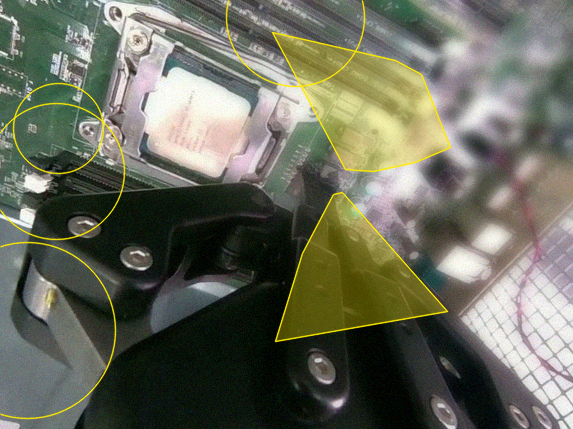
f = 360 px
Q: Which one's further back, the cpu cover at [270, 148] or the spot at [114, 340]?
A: the cpu cover at [270, 148]
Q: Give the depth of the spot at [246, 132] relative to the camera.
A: 0.170 m
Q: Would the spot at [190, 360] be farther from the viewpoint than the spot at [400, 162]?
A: no
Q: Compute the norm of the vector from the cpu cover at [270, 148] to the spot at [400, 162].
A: 0.067 m
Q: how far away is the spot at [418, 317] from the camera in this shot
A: 0.105 m
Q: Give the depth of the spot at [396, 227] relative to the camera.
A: 0.206 m
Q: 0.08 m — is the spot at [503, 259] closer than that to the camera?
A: no
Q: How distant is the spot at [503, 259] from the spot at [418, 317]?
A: 0.104 m
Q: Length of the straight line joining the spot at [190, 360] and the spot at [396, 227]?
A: 0.166 m
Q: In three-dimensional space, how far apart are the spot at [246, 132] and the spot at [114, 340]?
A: 0.122 m
